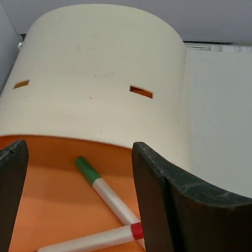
In this image, the green-capped marker at (103, 189) sits on the gripper's right.
The side-to-side move that centers the gripper on the red-capped marker at (87, 244) is 0.5 cm right.
The remaining forward travel before the fingers are even with the green-capped marker at (103, 189) is 2.3 cm.
The red-capped marker at (87, 244) lies at roughly 22.1 cm from the camera.
